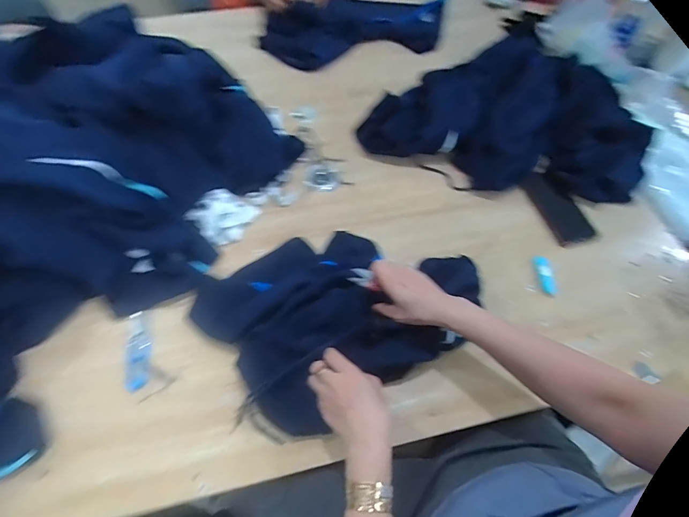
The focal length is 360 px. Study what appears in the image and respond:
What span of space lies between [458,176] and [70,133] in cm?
66.3

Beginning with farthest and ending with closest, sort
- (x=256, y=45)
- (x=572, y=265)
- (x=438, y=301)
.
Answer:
(x=256, y=45) → (x=572, y=265) → (x=438, y=301)

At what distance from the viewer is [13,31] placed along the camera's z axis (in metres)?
0.877

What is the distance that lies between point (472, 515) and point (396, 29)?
112.2 cm

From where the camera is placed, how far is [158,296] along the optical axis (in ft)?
1.924

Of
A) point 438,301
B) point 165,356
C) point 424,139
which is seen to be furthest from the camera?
point 424,139

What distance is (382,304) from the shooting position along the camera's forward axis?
1.747 feet

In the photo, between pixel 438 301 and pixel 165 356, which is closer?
pixel 438 301

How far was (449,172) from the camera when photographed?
717 millimetres

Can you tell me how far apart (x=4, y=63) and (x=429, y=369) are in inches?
32.23

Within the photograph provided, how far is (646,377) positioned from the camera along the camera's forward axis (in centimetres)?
52.5

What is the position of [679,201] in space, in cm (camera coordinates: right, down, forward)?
(61.2, -10.4, 65.1)

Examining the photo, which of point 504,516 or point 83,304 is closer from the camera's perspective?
point 504,516

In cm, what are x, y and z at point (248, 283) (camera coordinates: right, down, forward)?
(-15.6, 4.0, 57.7)

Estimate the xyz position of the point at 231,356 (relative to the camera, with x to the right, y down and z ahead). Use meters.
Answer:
(-0.169, 0.147, 0.535)

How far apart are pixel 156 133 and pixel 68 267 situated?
0.247 m

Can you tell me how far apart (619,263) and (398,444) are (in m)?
0.478

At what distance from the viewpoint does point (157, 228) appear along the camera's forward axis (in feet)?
1.863

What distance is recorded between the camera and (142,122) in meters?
0.543

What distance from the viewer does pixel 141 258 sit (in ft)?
1.882

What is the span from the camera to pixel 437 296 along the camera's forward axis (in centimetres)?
49.4

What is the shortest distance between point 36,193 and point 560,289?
80.5 cm

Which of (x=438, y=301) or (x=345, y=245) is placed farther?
(x=345, y=245)
